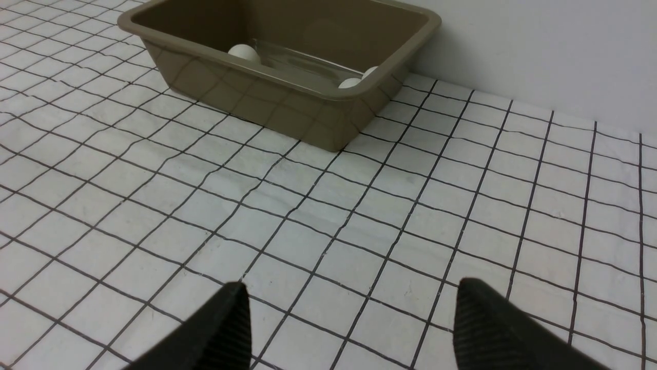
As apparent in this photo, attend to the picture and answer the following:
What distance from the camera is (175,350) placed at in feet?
0.272

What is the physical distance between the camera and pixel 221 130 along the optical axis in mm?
510

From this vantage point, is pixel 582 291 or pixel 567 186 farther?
pixel 567 186

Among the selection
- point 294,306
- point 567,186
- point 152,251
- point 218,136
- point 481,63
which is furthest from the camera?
point 481,63

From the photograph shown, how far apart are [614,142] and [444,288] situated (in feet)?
0.971

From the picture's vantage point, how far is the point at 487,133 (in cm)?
52.0

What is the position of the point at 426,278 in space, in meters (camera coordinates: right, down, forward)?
(0.070, 0.068, 0.370)

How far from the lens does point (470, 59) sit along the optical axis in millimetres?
571

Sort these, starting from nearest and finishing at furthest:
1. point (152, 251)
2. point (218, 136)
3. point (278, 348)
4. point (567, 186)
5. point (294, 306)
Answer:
point (278, 348), point (294, 306), point (152, 251), point (567, 186), point (218, 136)

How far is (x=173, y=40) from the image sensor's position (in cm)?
46.7

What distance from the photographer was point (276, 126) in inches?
19.72

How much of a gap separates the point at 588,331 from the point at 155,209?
36.4 centimetres

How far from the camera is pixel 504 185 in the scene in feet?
1.496

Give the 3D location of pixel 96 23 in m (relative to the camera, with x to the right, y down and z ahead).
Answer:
(-0.361, -0.253, 0.697)

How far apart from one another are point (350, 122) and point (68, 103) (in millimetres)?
333

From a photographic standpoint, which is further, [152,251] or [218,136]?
[218,136]

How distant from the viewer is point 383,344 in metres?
0.327

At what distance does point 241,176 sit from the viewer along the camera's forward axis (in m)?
0.454

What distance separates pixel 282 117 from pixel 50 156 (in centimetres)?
23.3

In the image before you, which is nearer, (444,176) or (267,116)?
(444,176)

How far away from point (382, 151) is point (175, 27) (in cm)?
29.6

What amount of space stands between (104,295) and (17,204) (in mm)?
146

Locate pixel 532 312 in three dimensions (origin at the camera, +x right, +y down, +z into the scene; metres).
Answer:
(0.145, 0.089, 0.349)
